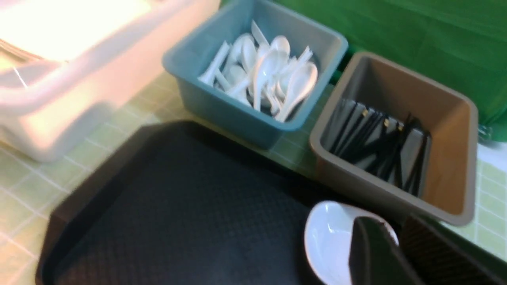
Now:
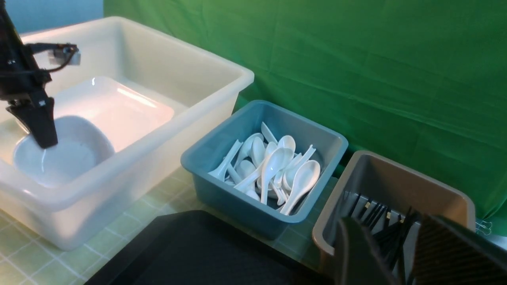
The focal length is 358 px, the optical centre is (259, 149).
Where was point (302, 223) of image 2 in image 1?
[297, 133]
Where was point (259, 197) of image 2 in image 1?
[251, 105]
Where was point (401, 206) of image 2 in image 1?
[399, 113]
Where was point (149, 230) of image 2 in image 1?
[134, 140]
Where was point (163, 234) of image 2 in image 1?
[149, 144]
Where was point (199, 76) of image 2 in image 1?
out of view
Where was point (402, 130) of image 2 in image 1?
[408, 29]
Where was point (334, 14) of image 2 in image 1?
out of view
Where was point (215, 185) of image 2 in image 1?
[204, 90]
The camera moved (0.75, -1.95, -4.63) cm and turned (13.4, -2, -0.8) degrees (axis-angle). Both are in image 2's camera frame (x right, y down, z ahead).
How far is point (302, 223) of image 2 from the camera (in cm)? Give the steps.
Match in image 1: (297, 133)
Lens distortion: small
With the camera's turn undone = (297, 133) rotated by (-13.4, 2, 0.8) degrees = (310, 218)
Disparity in x = 310 - 302 = 8 px, too small to triangulate
Depth: about 64.5 cm
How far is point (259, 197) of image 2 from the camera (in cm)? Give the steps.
Match in image 1: (251, 105)
Lens distortion: small
With the camera's turn undone = (251, 105) rotated by (-13.4, 2, 0.8) degrees = (264, 189)
Disparity in y = 189 - 197 = -8 px, too small to triangulate
Depth: about 64.0 cm
